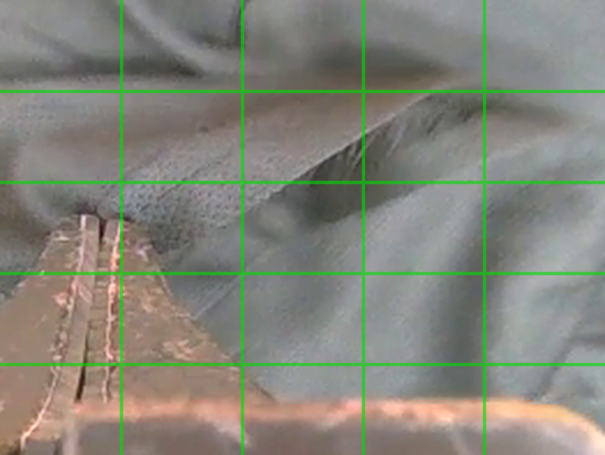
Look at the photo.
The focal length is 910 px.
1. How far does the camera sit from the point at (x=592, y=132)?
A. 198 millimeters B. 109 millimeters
A. 198 millimeters
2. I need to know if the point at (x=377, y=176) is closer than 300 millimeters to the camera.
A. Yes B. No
A. Yes
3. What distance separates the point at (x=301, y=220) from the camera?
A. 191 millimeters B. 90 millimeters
A. 191 millimeters
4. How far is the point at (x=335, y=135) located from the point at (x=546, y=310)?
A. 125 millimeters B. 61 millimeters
B. 61 millimeters
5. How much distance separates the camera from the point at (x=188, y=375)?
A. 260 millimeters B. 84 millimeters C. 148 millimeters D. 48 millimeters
B. 84 millimeters
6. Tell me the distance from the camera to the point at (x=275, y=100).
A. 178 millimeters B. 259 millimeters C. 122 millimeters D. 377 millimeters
A. 178 millimeters
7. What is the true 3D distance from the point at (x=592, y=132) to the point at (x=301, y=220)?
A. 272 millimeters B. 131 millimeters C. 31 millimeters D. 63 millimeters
D. 63 millimeters
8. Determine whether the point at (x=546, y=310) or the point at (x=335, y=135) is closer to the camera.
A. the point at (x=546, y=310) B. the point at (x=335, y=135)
B. the point at (x=335, y=135)
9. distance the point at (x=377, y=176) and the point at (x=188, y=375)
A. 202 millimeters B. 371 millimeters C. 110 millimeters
C. 110 millimeters
